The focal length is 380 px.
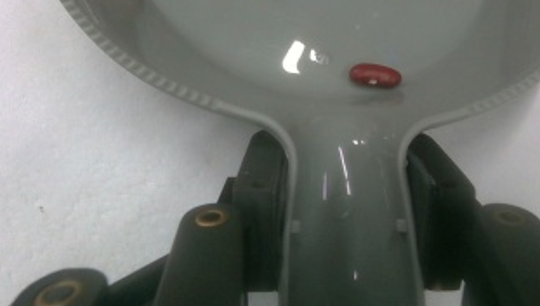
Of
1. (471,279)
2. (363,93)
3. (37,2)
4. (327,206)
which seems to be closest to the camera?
(471,279)

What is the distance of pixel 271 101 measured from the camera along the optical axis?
10.7 centimetres

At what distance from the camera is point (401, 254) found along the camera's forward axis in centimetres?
7.7

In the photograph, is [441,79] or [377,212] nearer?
[377,212]

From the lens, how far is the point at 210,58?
0.380ft

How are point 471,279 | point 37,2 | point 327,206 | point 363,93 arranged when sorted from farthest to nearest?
point 37,2 → point 363,93 → point 327,206 → point 471,279

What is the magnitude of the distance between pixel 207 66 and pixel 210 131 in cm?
1.9

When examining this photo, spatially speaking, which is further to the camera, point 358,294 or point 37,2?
point 37,2

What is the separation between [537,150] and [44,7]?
17.7cm

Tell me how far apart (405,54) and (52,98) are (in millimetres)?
113

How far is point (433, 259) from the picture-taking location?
0.07 m

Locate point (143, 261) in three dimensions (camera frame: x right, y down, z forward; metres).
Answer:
(-0.036, 0.031, 0.112)

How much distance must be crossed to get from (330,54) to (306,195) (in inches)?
1.97

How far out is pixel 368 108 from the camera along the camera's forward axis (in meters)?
0.10

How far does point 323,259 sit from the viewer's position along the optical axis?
82mm

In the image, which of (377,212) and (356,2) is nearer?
(377,212)

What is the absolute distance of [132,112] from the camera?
123mm

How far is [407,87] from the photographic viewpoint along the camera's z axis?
108 millimetres

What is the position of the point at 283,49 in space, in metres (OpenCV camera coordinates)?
(0.004, -0.032, 0.117)

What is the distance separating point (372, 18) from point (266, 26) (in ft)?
0.12

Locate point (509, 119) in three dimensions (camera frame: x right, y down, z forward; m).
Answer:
(0.085, -0.012, 0.126)

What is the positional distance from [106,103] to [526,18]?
5.35 inches

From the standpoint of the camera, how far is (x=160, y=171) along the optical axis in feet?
0.39
